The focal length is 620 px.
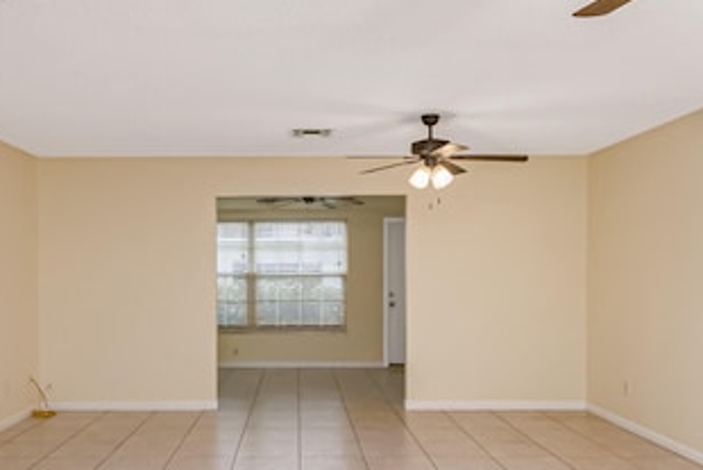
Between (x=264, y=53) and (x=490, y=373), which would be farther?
(x=490, y=373)

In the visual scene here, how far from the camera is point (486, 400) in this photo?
19.9 ft

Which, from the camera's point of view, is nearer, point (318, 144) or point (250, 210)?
point (318, 144)

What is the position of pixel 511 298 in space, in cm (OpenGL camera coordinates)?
(154, -64, -614)

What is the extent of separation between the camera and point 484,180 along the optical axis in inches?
243

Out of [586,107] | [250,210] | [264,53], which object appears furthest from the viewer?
[250,210]

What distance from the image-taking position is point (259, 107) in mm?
4128

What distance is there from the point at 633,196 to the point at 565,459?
2287 mm

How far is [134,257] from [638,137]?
15.2ft

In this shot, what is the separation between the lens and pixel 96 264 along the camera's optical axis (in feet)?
19.2

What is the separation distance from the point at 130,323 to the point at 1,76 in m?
3.03

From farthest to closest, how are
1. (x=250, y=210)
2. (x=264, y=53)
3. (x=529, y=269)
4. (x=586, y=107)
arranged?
(x=250, y=210)
(x=529, y=269)
(x=586, y=107)
(x=264, y=53)

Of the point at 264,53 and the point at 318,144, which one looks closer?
the point at 264,53

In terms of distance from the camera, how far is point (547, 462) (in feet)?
14.4

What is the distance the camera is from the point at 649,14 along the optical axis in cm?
279

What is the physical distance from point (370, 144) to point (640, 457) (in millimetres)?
3175

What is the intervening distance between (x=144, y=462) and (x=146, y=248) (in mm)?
2324

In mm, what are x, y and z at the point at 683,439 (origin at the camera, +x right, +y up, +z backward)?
(2399, -1500, -4564)

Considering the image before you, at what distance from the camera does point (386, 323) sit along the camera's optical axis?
8847 mm

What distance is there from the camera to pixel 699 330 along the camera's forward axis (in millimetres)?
4442

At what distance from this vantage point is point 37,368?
5656 millimetres

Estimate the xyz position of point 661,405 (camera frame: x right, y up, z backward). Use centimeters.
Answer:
(238, -133, -487)

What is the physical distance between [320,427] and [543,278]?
2.62 meters
